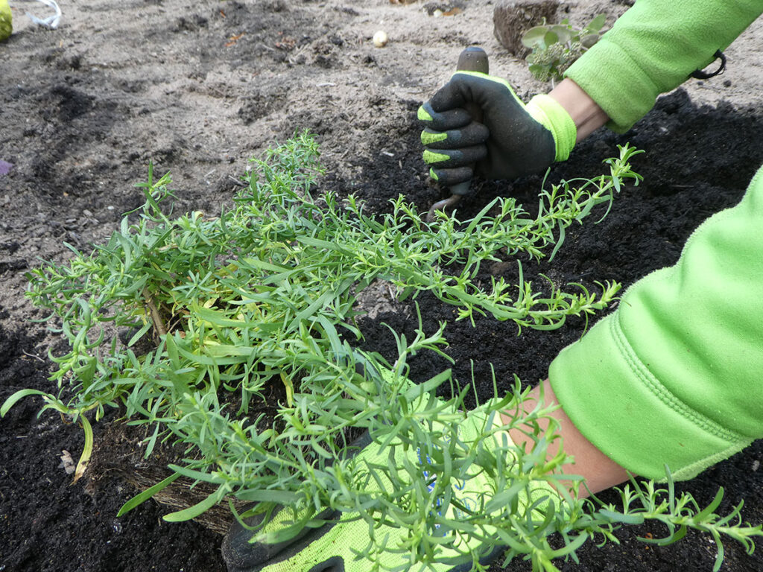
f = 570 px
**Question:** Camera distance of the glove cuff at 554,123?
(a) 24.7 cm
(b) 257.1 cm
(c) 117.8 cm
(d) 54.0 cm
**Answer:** (d) 54.0 cm

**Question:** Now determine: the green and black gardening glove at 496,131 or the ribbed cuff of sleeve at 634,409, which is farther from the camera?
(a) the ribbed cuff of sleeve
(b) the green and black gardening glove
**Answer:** (b) the green and black gardening glove

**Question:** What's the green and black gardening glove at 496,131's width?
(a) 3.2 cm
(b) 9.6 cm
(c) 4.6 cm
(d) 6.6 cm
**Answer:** (b) 9.6 cm

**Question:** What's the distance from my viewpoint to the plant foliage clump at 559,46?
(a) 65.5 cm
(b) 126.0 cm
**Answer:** (a) 65.5 cm

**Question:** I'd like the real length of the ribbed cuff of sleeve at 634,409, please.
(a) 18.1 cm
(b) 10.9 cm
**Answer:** (b) 10.9 cm

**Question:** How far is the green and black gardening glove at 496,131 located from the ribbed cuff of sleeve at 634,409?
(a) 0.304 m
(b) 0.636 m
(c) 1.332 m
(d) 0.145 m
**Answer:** (a) 0.304 m

